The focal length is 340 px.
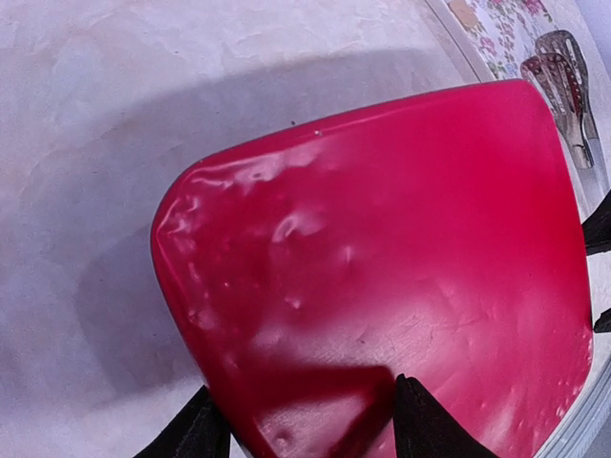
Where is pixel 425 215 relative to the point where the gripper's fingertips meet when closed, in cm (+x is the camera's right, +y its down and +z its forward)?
(3.4, -5.5, 0.1)

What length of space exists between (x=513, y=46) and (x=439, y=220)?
0.248 m

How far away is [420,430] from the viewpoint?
7.0 centimetres

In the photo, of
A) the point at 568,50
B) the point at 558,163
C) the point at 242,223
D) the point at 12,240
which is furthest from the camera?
the point at 568,50

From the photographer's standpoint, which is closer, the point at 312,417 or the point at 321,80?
the point at 312,417

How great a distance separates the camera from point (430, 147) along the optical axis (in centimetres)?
9.9

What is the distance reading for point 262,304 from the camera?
76 millimetres

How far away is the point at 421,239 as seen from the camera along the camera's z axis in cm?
9.4

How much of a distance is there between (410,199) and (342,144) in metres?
0.026

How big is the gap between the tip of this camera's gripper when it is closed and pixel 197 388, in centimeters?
5.9

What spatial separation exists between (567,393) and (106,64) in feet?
0.922

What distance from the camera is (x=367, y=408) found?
0.275ft

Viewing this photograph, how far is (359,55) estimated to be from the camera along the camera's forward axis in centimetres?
16.6

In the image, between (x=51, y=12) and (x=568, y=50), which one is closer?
(x=51, y=12)

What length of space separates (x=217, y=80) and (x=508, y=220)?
13.4 cm

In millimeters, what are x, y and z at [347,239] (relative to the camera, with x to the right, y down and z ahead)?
(11, 2, 85)

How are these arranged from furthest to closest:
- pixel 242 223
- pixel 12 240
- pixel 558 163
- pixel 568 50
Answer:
pixel 568 50, pixel 558 163, pixel 12 240, pixel 242 223

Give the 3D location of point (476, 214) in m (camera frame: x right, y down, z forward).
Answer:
(0.057, -0.005, 0.104)

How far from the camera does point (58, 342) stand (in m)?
0.106

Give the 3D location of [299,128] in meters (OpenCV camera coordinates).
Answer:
(-0.002, -0.026, 0.084)

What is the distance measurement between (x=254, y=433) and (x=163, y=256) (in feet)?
0.158

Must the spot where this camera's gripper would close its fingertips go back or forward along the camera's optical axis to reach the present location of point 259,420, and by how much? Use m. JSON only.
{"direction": "back", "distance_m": 0.022}

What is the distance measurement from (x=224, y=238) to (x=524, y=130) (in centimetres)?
13.1

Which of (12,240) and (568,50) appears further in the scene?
(568,50)

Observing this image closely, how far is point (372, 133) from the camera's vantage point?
3.60 inches

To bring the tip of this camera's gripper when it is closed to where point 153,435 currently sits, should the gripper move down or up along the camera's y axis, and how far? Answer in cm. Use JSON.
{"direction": "down", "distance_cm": 3.9}

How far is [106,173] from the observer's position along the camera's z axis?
11.9 cm
